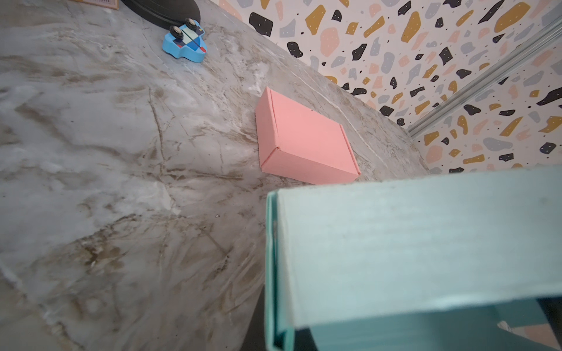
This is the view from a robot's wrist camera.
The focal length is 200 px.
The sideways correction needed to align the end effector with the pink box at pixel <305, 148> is 4 centimeters right.
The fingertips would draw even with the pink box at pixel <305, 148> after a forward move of 19 centimeters.
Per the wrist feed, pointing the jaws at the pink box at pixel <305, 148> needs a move up.
